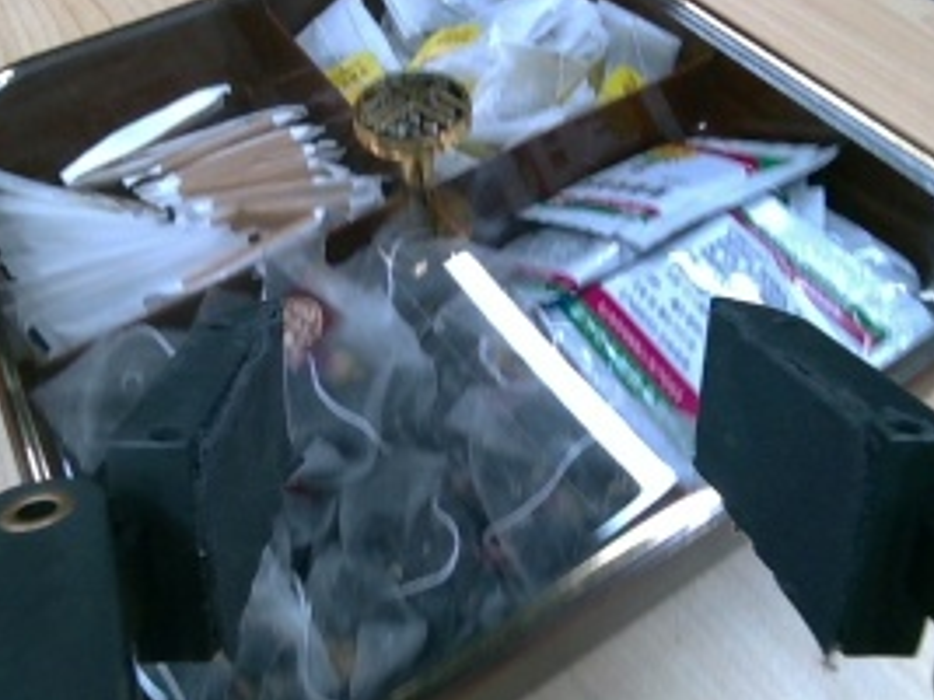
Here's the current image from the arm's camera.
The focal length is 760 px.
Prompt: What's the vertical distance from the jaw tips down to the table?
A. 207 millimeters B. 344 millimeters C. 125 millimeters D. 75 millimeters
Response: C

